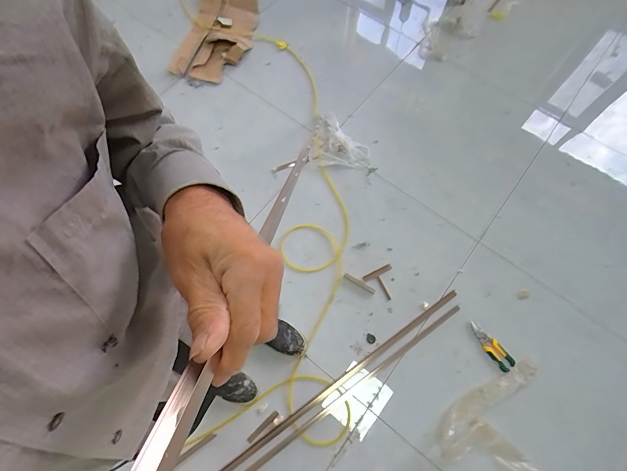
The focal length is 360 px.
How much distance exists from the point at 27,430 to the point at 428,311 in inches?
51.81

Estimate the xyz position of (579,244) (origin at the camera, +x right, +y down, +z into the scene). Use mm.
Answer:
(1083, 37, 1463)

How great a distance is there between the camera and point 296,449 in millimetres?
1189

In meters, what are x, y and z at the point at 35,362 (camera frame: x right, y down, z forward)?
(-0.149, 0.068, 0.193)

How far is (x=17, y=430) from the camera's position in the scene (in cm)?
20.5

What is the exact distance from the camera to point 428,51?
1.812 metres

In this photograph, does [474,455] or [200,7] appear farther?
[200,7]

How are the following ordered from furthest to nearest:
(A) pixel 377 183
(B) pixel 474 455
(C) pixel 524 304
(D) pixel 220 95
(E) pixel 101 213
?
(D) pixel 220 95 → (A) pixel 377 183 → (C) pixel 524 304 → (B) pixel 474 455 → (E) pixel 101 213

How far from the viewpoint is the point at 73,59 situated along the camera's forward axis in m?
0.192

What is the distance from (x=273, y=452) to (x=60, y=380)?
1.164 meters

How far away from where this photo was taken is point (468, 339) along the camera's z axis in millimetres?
1327

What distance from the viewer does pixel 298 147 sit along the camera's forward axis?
1559mm

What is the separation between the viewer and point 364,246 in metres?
1.446

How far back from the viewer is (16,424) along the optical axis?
0.203m

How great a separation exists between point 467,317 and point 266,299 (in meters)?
1.301

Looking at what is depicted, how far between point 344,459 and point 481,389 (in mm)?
527

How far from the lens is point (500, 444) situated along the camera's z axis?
1.187 metres

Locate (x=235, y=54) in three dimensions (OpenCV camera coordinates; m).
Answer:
(-0.390, -0.901, 1.787)

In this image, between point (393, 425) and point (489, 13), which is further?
point (489, 13)

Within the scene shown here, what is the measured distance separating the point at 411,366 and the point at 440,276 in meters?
0.358

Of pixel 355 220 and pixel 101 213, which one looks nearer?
pixel 101 213

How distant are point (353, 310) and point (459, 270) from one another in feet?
1.463

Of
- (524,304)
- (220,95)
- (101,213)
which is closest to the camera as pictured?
(101,213)
